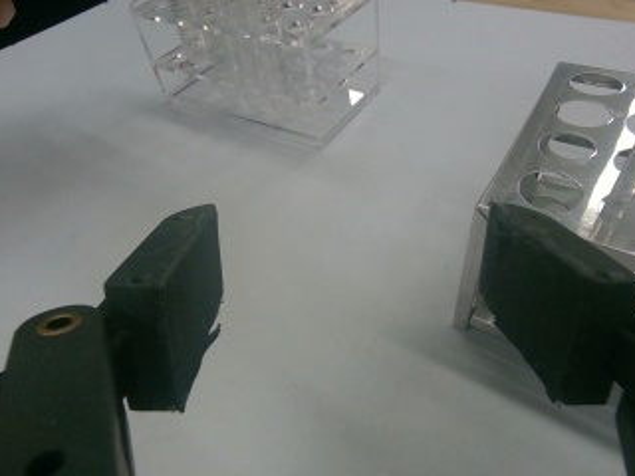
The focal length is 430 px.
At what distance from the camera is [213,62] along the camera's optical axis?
29.4 cm

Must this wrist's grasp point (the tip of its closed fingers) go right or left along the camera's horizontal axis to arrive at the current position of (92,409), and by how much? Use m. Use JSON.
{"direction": "left", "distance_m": 0.037}

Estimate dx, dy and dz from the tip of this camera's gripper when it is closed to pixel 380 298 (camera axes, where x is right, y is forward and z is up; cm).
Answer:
(2.0, 9.0, -2.2)

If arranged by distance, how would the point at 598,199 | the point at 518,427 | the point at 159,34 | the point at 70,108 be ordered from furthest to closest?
the point at 159,34 → the point at 70,108 → the point at 518,427 → the point at 598,199

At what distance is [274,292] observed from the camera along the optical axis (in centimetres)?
21.2

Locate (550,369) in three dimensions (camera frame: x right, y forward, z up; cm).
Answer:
(4.4, 8.0, -2.5)

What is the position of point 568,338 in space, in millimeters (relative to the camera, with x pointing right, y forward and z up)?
(45, 76, -18)

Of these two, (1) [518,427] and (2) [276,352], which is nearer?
(1) [518,427]

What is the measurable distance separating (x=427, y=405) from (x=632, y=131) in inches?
4.87

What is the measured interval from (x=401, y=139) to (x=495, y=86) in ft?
0.300

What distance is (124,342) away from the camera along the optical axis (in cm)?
7.1

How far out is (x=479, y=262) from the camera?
14.8 centimetres

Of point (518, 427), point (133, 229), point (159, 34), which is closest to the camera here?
point (518, 427)

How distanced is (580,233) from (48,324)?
0.132 m

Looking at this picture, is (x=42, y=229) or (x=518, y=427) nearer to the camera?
(x=518, y=427)

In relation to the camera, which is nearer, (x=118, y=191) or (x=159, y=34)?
(x=118, y=191)

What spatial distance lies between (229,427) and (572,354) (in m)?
0.136

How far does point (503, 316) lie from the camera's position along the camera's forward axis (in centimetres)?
9.7

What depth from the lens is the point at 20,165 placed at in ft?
1.028

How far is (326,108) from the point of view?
11.90 inches

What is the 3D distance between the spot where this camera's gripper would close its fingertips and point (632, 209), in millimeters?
78

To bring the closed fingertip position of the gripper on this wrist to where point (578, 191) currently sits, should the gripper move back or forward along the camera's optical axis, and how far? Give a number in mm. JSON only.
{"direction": "forward", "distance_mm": 21}

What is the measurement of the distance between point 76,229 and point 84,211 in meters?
0.015

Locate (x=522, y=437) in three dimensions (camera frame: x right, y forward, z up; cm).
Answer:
(7.5, 15.6, -7.3)

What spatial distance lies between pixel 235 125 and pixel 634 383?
11.46 inches

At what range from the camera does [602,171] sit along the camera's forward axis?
137 millimetres

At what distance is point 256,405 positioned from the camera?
6.92 inches
